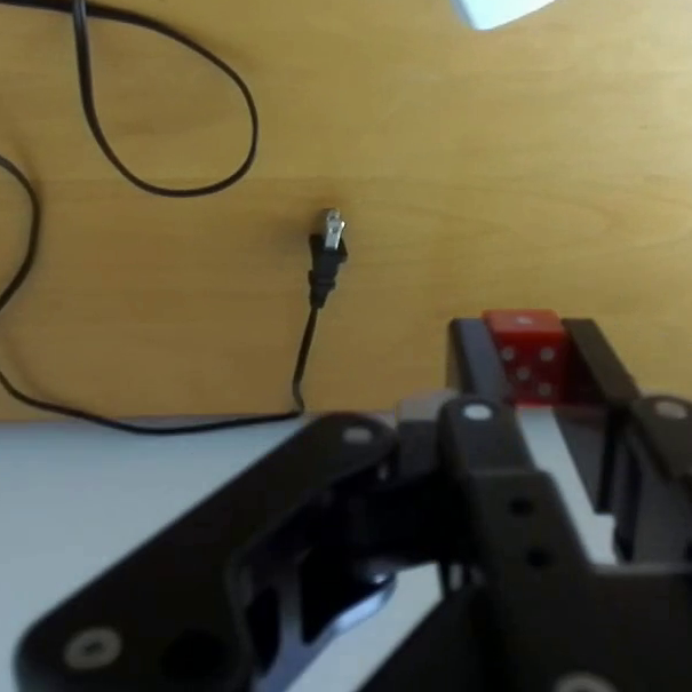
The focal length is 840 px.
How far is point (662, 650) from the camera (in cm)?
8.3
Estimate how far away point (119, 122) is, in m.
0.382
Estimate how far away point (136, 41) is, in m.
0.350
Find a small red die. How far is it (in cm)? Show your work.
Location: (527, 333)
Edges: (525, 310), (525, 404)
Size in the image = 404 − 310 = 94 px
Real size ≈ 1.8 cm
Depth = focal length × real size ÷ size in the image = 840 × 1.8 ÷ 94 = 16.1 cm
